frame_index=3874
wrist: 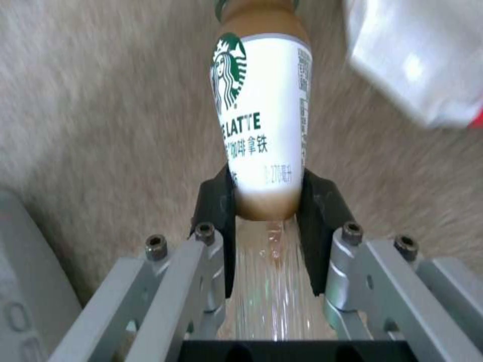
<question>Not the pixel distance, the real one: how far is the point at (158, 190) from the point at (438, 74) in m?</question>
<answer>0.230 metres</answer>
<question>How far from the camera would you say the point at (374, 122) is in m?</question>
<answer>0.184 metres</answer>
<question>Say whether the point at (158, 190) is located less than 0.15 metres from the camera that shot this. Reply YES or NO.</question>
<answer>NO</answer>
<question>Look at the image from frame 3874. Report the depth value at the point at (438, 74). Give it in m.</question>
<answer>0.163 metres</answer>
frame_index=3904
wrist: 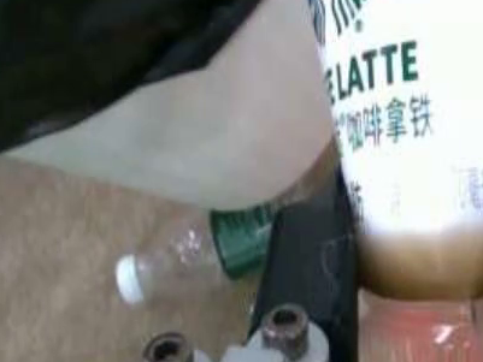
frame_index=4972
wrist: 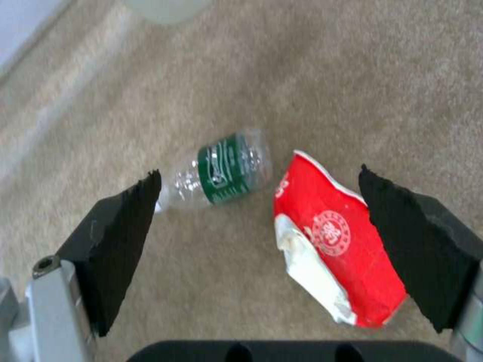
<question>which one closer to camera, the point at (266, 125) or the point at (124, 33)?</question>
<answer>the point at (266, 125)</answer>
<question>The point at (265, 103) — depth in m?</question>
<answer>0.363 metres</answer>
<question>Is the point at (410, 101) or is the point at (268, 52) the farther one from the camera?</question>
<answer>the point at (268, 52)</answer>
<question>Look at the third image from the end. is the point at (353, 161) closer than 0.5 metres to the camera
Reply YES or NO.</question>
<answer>YES</answer>
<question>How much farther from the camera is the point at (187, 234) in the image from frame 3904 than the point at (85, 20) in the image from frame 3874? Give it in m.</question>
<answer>0.311 metres</answer>
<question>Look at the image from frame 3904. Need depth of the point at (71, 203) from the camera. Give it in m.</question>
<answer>0.650 metres</answer>
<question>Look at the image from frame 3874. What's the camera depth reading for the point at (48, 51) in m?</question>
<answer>0.286 metres</answer>
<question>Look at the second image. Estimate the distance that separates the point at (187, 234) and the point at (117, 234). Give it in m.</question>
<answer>0.081 metres</answer>
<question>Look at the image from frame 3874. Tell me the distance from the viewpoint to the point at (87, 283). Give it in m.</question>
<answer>0.263 metres</answer>
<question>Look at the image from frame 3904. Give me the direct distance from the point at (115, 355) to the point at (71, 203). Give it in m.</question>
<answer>0.136 metres</answer>
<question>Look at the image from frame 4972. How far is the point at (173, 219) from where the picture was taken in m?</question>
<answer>0.403 metres</answer>
